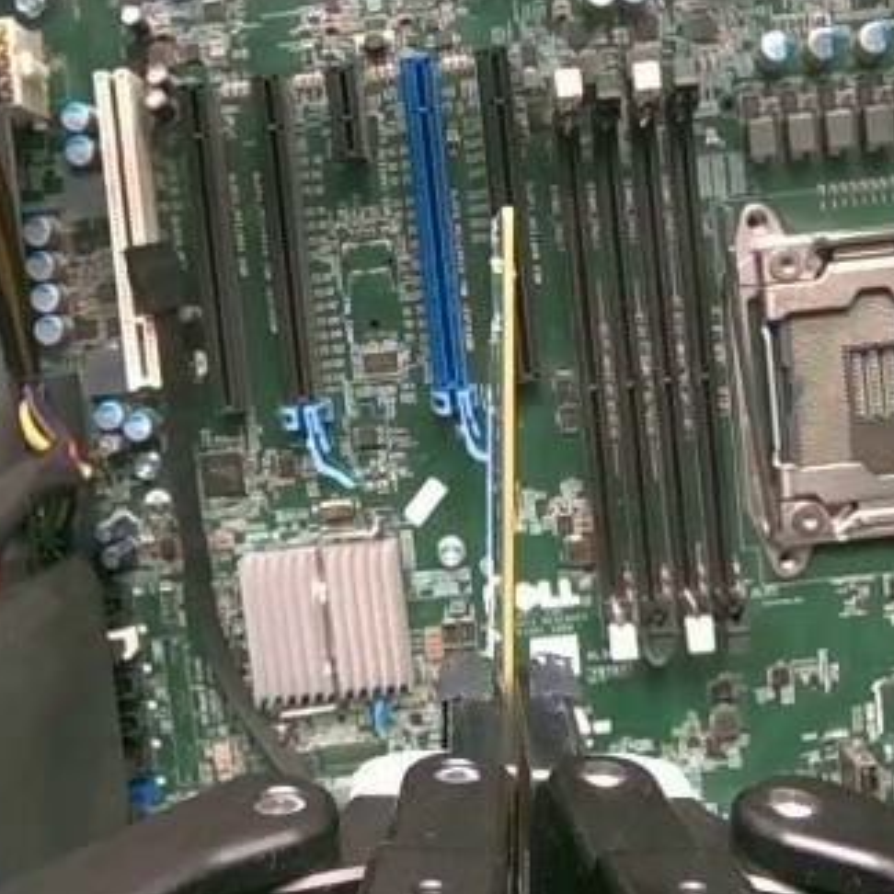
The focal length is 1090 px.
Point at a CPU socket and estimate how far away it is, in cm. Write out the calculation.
Position in the image: (873, 332)
Edge pixels: (862, 233), (892, 537)
Size in the image = √((892 - 862)² + (537 - 233)²) = 305 px
Real size ≈ 8.3 cm
Distance from the camera = focal length · real size / size in the image = 1090 · 8.3 / 305 = 29.7 cm
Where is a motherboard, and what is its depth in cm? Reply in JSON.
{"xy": [831, 401], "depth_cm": 29.6}
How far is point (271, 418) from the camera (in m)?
0.305
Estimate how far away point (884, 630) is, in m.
0.302
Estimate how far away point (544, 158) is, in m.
0.298
